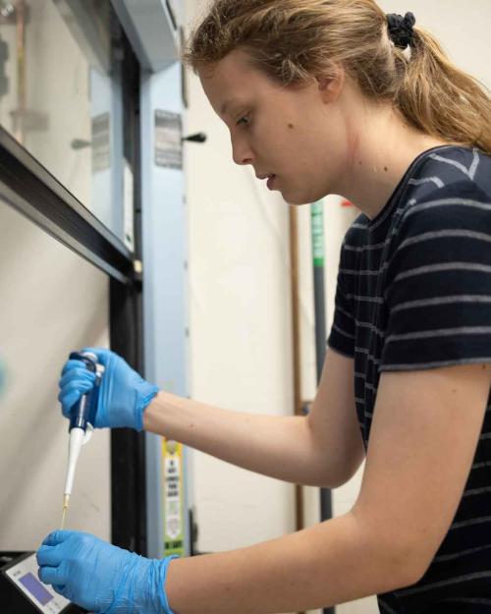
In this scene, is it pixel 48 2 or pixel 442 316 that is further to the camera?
pixel 48 2

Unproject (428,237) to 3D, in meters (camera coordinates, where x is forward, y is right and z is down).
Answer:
(0.55, 0.19, -0.07)

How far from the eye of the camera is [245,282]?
1694 mm

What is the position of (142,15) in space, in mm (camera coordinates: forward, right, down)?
(1065, -201, -573)

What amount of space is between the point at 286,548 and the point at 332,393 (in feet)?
1.17

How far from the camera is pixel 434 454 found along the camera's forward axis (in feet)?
1.74

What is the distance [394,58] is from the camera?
704mm

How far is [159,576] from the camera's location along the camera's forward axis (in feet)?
2.05

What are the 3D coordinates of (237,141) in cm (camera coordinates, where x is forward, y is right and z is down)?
(75, -1, -23)

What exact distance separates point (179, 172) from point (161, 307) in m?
0.34

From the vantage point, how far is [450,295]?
530mm

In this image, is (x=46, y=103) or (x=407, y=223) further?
(x=46, y=103)

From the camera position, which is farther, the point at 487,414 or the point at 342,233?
the point at 342,233

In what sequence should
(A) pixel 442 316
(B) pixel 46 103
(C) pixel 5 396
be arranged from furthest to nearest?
(C) pixel 5 396 → (B) pixel 46 103 → (A) pixel 442 316

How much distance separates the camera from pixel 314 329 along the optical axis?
1.63 metres

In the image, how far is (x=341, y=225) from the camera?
1.74 meters

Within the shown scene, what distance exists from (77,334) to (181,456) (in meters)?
0.38

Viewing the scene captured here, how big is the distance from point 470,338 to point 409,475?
15 centimetres

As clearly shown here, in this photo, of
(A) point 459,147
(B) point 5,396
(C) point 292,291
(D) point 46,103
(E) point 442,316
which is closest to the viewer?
(E) point 442,316

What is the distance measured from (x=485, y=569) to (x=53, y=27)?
39.4 inches

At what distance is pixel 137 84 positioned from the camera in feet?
4.33

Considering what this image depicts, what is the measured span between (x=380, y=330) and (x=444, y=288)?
130 millimetres

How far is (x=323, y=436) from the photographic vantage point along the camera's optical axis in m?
0.91
